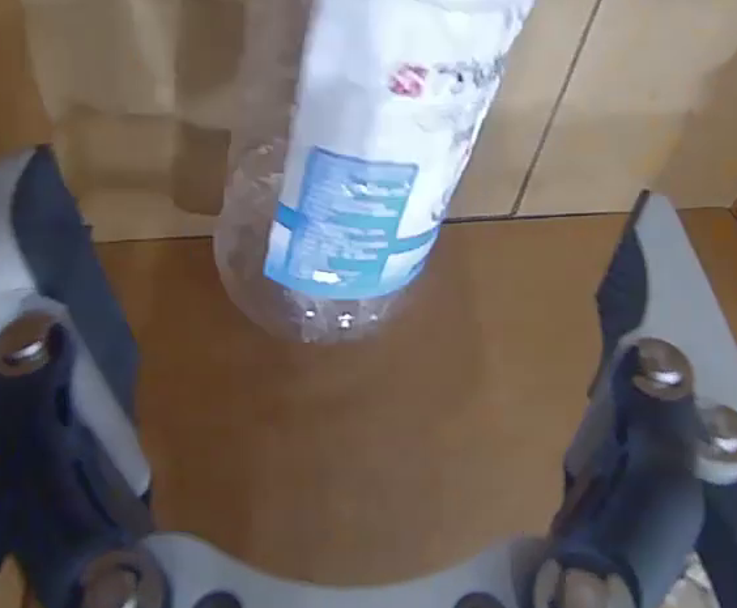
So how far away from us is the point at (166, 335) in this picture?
Measured from the camera, the point at (166, 335) is 20.7cm away.
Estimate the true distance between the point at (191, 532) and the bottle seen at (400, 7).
The actual distance between the point at (191, 532) and the bottle seen at (400, 7) is close to 14.0cm.
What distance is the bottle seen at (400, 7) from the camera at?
Looking through the camera, the bottle seen at (400, 7) is about 11.5cm away.
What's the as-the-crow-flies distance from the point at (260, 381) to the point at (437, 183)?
A straight line from the point at (260, 381) to the point at (437, 183) would be 8.9cm long.
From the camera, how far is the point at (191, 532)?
The point at (191, 532) lies at roughly 17.3cm from the camera.
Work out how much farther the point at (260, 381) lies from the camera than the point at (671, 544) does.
Along the depth axis, the point at (260, 381) lies beyond the point at (671, 544) by 12.8cm.
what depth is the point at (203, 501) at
The picture puts the point at (203, 501) at a depth of 17.8cm.
